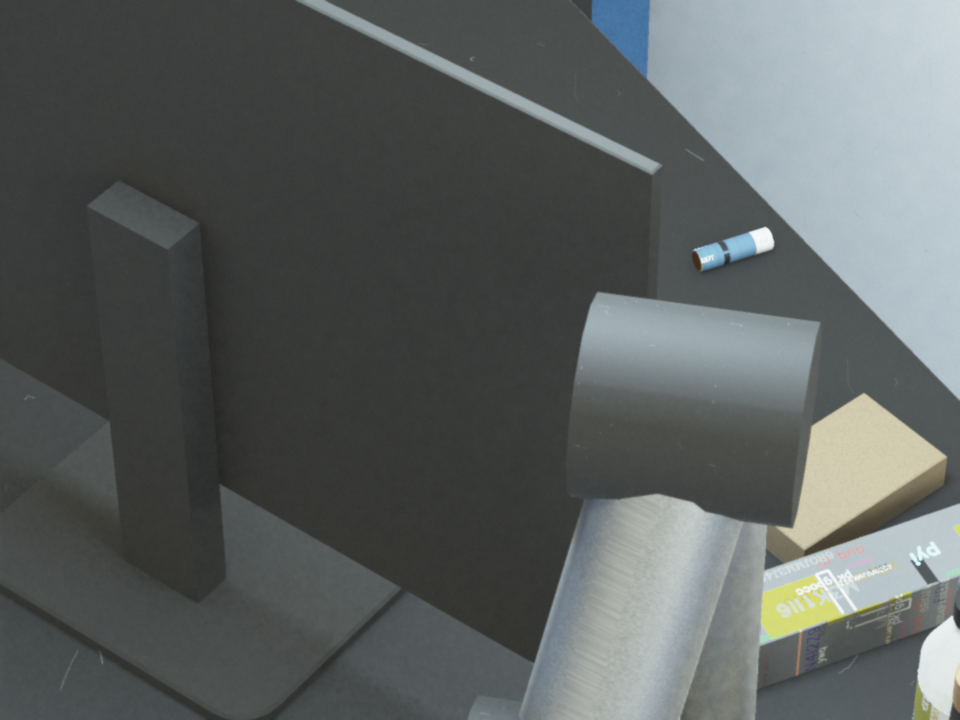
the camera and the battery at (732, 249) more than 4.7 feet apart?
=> yep
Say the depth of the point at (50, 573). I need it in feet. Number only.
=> 7
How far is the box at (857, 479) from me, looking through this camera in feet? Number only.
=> 7
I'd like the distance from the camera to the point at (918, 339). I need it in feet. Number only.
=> 10
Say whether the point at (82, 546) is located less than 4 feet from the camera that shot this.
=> nope
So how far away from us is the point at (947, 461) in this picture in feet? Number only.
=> 7
